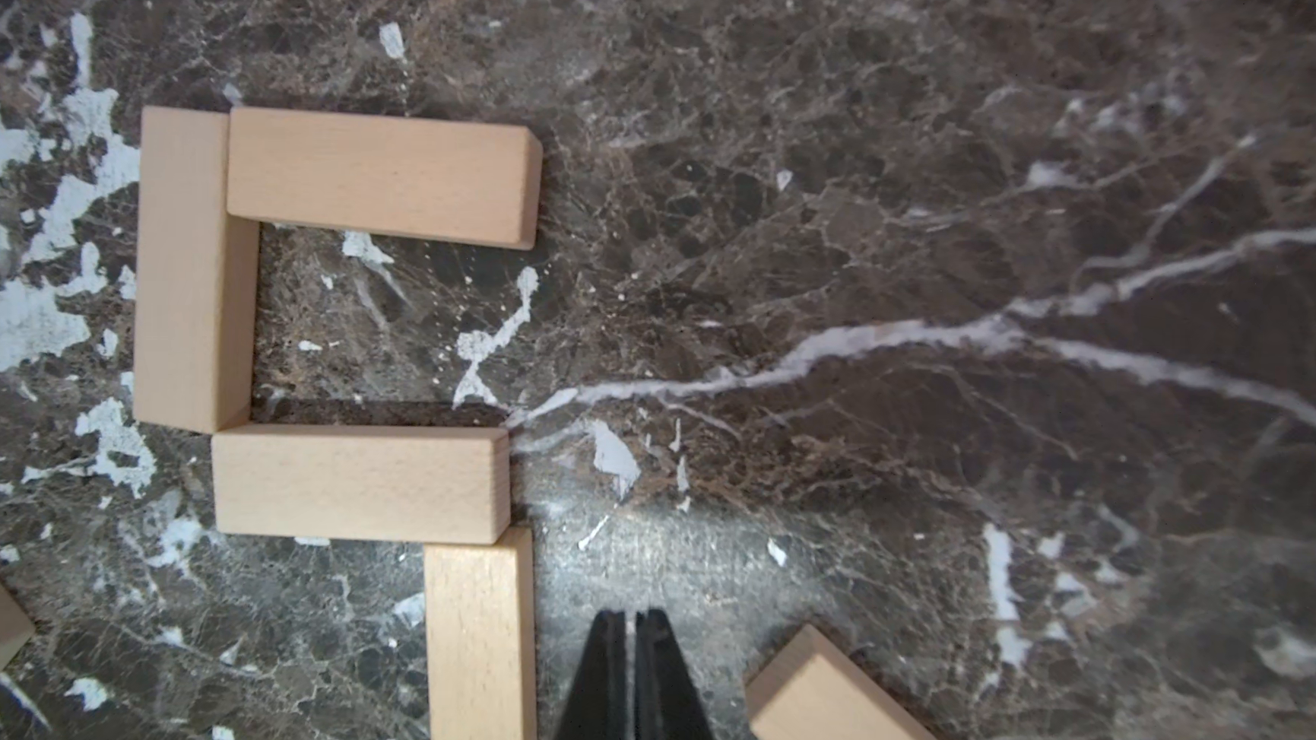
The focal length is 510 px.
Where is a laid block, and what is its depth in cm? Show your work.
Location: (384, 174)
Endpoints: (229, 162), (538, 189)
Span in the image = sqrt((538 - 229)^2 + (189 - 162)^2) = 310 px
Physical span: about 9.1 cm
Depth = focal length * physical span / span in the image = 510 * 9.1 / 310 = 15.0 cm
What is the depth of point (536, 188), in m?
0.147
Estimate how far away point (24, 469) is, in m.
0.184
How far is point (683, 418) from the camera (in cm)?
15.2
